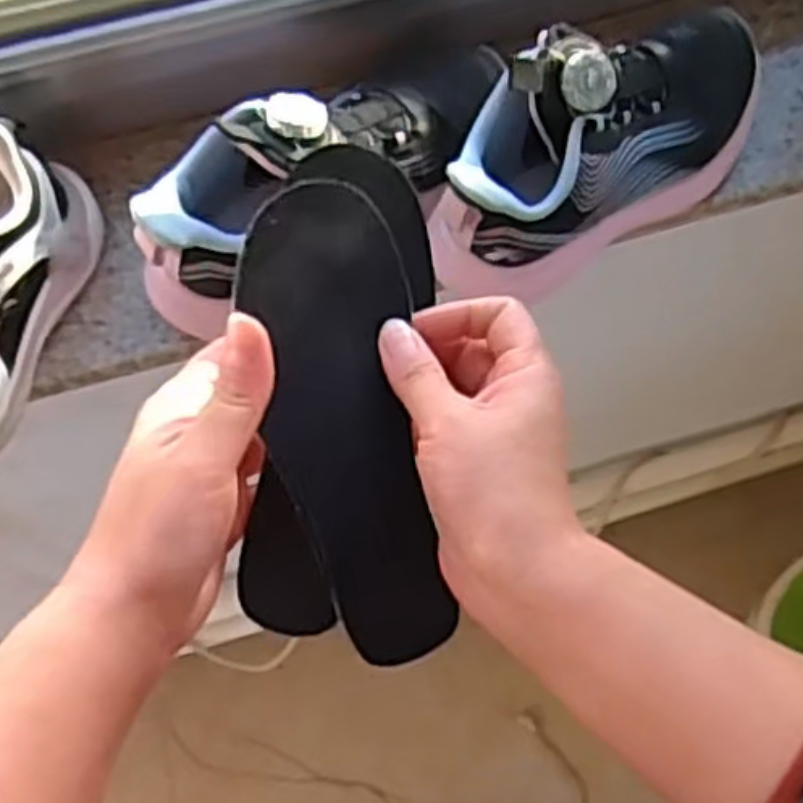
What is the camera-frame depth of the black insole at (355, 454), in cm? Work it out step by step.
Edge pixels: (349, 184), (358, 653)
Physical size across the line of sight ≈ 19.1 cm
Apparent size = sqrt((358 - 349)^2 + (653 - 184)^2) = 469 px
Focal length ≈ 1030 px
Depth = focal length * physical size / apparent size = 1030 * 19.1 / 469 = 41.9 cm
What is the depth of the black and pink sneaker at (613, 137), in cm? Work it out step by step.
Edge pixels: (428, 230), (753, 39)
Physical size across the line of sight ≈ 19.4 cm
Apparent size = sqrt((753 - 428)^2 + (230 - 39)^2) = 377 px
Depth = focal length * physical size / apparent size = 1030 * 19.4 / 377 = 53.0 cm
